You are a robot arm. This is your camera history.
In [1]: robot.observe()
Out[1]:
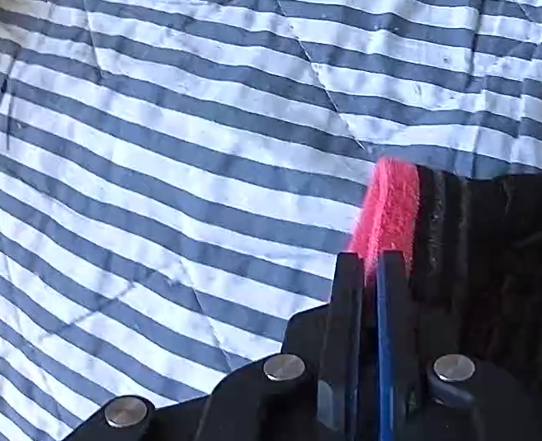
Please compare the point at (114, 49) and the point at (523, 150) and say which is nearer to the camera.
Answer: the point at (523, 150)
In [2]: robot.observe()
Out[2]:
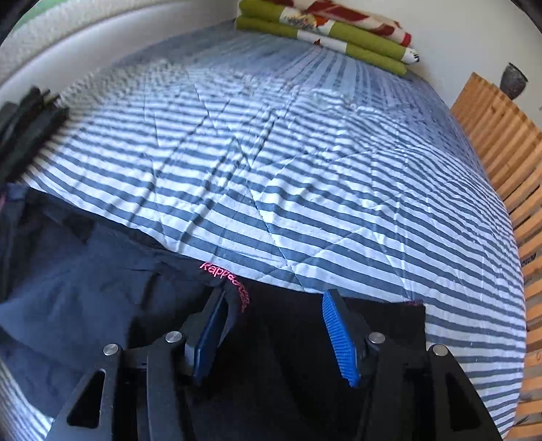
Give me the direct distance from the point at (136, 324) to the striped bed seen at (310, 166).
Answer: 257 mm
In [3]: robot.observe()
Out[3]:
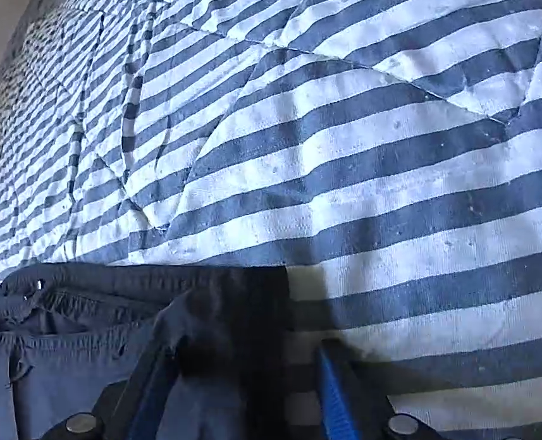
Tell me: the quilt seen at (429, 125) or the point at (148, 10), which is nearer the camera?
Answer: the quilt seen at (429, 125)
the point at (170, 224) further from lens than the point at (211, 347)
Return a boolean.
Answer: true
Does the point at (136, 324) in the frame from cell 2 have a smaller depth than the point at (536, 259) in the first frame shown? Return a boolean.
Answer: true
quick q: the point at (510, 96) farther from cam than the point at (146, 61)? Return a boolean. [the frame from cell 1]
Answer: false
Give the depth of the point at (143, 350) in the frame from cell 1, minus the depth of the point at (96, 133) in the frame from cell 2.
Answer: -61 mm
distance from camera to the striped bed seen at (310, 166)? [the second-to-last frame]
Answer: 280 mm
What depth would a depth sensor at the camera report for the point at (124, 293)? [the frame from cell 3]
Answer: 175 mm
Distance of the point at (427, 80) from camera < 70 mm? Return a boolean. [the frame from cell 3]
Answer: false
